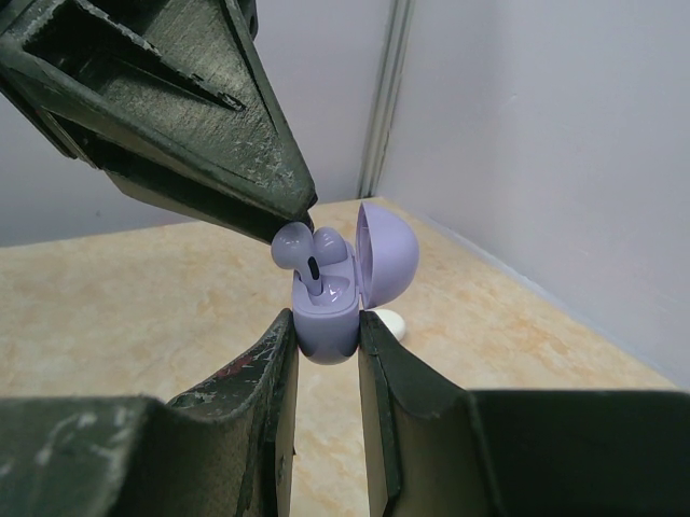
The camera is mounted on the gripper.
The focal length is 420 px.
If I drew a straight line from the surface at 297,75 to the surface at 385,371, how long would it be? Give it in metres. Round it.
0.72
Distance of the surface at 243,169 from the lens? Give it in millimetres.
115
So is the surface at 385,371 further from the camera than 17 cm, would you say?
No.
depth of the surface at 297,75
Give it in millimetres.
716
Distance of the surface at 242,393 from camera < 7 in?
Yes.
